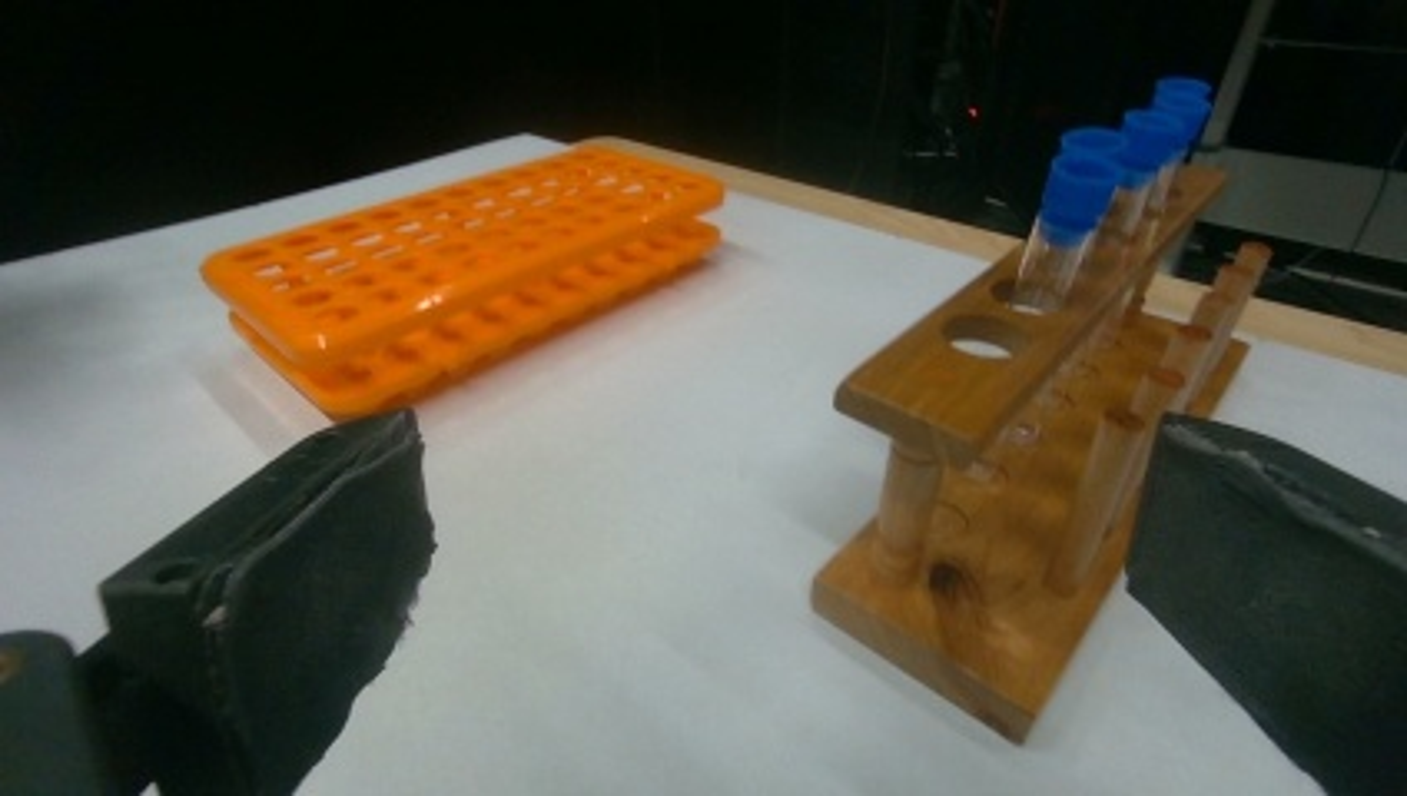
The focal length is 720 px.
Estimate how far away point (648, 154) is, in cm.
69.9
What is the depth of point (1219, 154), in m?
1.409
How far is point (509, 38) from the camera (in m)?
1.335
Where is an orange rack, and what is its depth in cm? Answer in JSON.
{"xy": [389, 296], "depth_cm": 30.8}
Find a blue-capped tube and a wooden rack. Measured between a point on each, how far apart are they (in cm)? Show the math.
Blue-capped tube: at (1083, 180), depth ~ 17.8 cm
Wooden rack: at (1017, 399), depth ~ 16.9 cm
Gap in the image plane ~ 5.8 cm
Depth gap = 17.8 - 16.9 = 0.9 cm
Total distance = sqrt(gap in the image plane**2 + depth gap**2) = sqrt(5.8**2 + 0.9**2) = 5.9 cm
